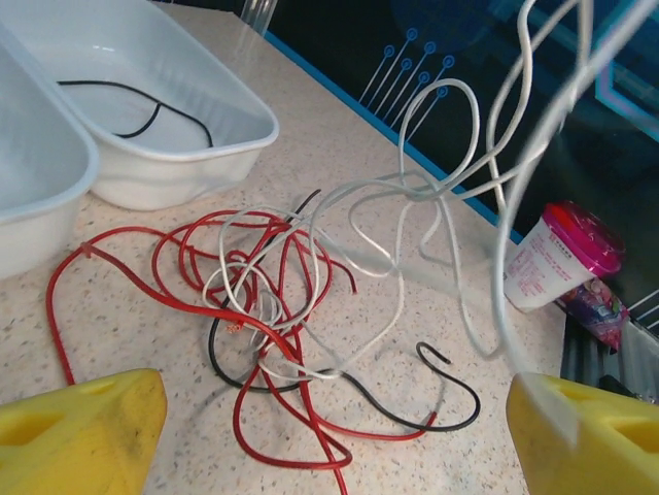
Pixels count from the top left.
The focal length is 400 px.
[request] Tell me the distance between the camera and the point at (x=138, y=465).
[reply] 3.3 inches.
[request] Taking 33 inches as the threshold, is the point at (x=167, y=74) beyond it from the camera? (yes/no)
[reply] No.
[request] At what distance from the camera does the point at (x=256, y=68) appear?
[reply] 22.6 inches.
